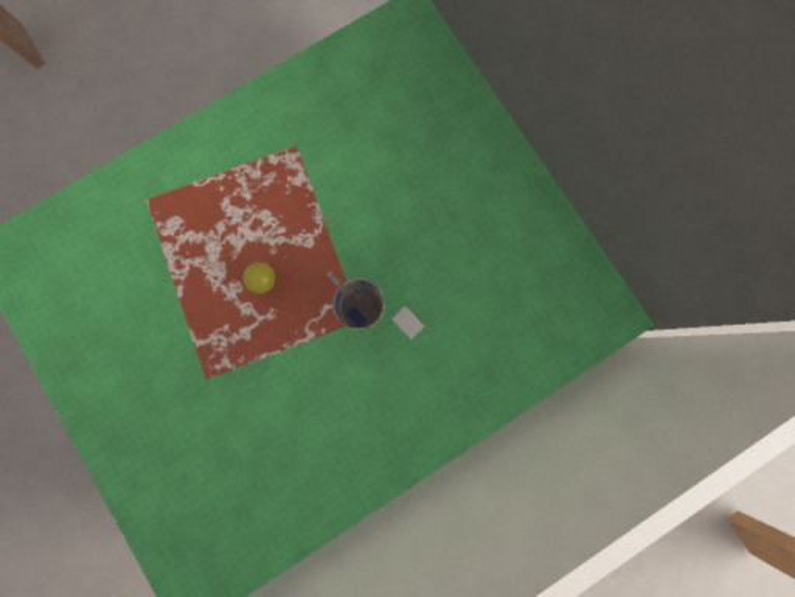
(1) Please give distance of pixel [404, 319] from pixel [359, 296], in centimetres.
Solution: roughly 10 centimeters
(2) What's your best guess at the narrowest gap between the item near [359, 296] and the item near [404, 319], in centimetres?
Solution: roughly 2 centimeters
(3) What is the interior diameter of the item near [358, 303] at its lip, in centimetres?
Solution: roughly 8 centimeters
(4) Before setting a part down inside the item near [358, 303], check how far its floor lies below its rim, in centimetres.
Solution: roughly 11 centimeters
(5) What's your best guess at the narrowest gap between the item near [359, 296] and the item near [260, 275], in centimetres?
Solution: roughly 11 centimeters
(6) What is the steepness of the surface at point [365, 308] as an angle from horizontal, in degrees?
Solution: roughly 0°
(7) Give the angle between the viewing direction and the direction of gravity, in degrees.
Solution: roughly 6°
